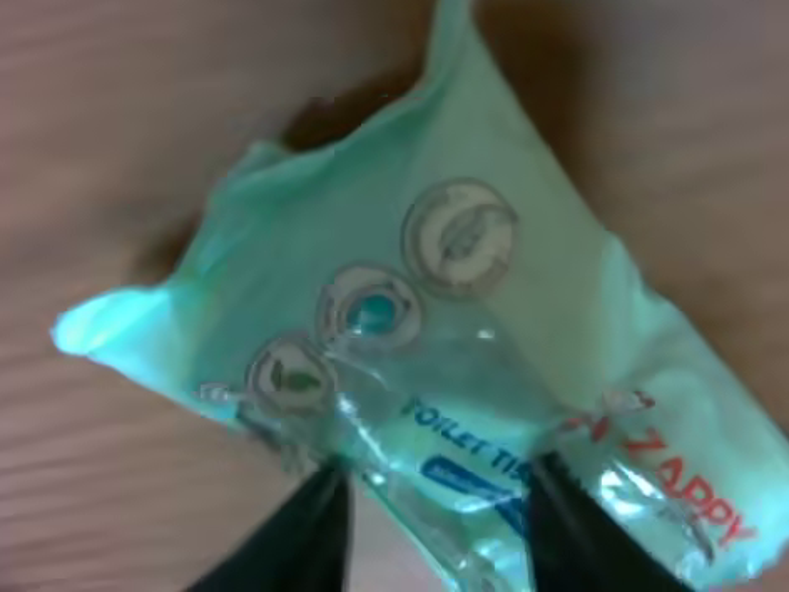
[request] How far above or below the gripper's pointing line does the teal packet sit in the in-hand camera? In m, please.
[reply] up 0.030 metres
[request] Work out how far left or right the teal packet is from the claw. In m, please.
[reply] left 0.005 metres
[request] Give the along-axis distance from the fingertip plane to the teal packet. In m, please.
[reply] 0.006 metres
